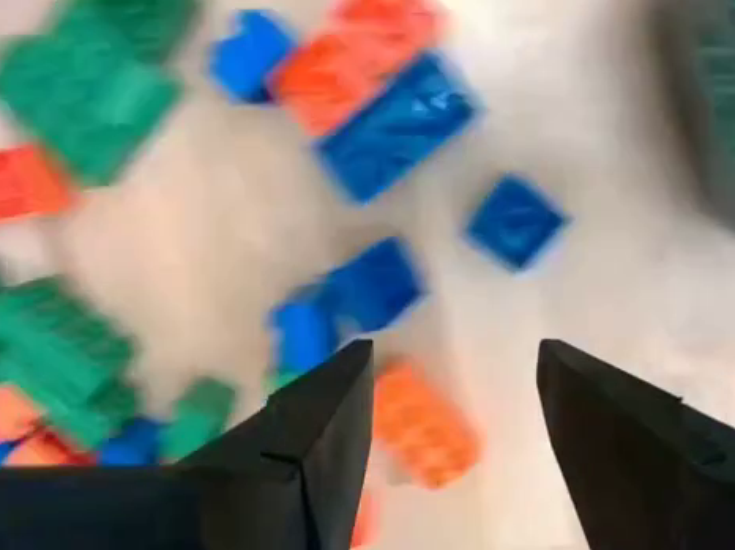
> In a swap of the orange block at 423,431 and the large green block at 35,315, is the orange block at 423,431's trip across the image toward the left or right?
left
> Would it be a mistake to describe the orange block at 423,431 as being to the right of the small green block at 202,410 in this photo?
no
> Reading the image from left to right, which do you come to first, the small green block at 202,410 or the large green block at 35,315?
the large green block
